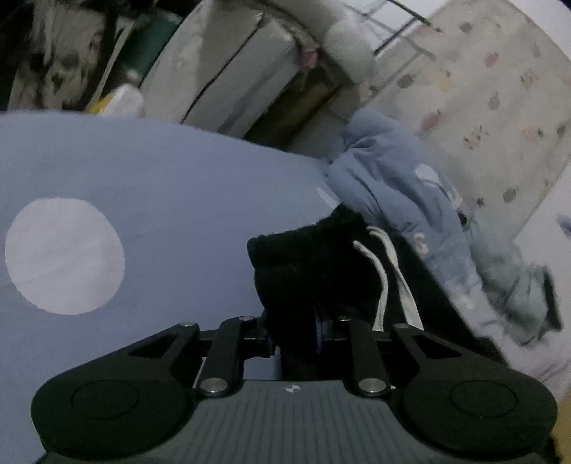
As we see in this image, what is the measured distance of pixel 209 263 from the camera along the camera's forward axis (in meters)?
0.183

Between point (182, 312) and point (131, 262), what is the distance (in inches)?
1.68

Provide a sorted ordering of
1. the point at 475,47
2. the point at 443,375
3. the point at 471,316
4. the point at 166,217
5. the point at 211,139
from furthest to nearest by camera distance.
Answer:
the point at 475,47 → the point at 471,316 → the point at 211,139 → the point at 166,217 → the point at 443,375

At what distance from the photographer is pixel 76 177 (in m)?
0.135

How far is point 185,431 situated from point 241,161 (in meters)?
0.370

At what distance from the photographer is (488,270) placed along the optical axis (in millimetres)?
675

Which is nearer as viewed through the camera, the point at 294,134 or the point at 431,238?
the point at 431,238

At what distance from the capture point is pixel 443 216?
659 mm

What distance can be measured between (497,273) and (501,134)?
769mm

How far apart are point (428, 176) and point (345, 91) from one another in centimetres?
69.2

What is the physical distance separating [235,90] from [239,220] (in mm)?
633

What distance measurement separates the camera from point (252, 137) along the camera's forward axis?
40.55 inches

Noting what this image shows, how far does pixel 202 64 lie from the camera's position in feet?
2.069

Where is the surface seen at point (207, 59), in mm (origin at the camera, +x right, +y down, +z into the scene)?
(-259, -540, 623)

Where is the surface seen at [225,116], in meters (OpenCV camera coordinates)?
(-0.220, -0.397, 0.755)

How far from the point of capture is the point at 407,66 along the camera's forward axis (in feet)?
3.380

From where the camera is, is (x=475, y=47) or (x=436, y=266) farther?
(x=475, y=47)

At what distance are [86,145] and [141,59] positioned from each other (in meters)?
0.937

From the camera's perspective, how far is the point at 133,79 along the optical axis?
731 mm

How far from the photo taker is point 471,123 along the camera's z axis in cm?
97.6

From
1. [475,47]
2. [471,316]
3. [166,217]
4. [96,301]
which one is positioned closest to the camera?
[96,301]

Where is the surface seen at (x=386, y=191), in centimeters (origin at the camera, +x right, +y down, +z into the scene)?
(25.6, -13.9, 70.3)

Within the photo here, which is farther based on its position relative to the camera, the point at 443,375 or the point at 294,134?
the point at 294,134
